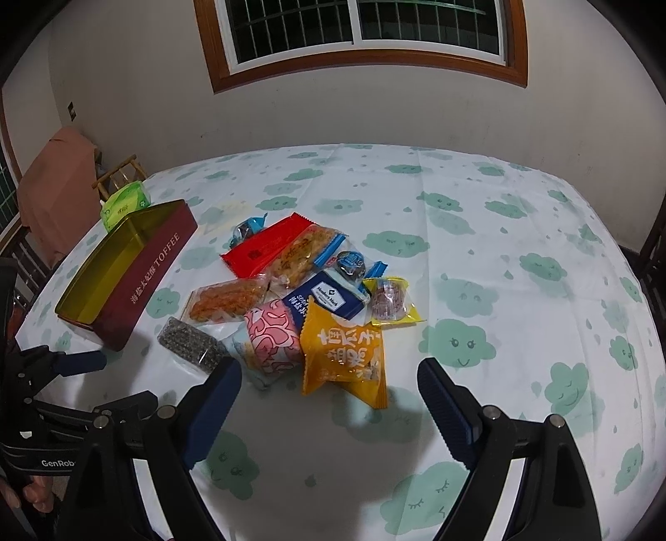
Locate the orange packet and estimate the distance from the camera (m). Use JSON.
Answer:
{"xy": [341, 349], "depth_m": 0.161}

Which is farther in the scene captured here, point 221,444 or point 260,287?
point 260,287

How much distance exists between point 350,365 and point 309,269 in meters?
0.110

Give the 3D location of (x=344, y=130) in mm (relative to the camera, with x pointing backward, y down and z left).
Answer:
(-1043, -744, -79)

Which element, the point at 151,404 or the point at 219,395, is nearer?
the point at 219,395

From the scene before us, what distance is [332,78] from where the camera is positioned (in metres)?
0.858

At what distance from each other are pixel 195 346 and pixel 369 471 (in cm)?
15.1

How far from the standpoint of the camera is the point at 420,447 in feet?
0.447

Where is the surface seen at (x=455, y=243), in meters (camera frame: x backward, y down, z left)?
(-0.259, -0.049, -0.143)

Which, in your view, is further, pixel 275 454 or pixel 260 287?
pixel 260 287

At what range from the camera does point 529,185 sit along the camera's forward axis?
0.346 m

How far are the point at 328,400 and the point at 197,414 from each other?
11.7 cm

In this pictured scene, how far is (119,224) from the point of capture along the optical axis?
0.343m

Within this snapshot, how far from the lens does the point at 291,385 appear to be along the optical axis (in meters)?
0.180

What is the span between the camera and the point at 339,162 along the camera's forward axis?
0.441m

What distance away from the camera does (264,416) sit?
165 millimetres

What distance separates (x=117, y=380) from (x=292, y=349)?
21.2cm

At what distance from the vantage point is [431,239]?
26.7cm
